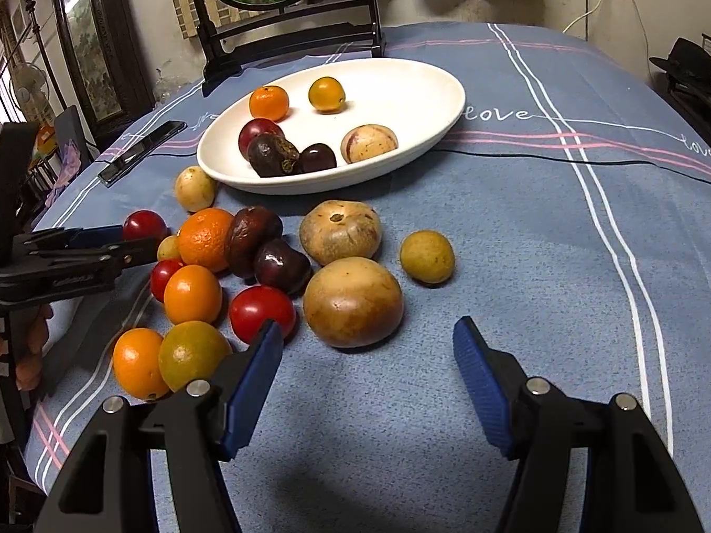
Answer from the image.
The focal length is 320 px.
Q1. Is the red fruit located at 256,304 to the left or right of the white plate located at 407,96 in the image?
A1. Left.

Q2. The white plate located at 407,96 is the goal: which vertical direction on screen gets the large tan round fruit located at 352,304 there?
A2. Up.

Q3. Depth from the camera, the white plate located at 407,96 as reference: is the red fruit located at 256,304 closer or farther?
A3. Closer.

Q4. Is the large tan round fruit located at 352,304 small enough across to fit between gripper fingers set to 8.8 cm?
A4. Yes.

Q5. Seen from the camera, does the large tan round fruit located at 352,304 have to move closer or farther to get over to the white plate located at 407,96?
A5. Farther.

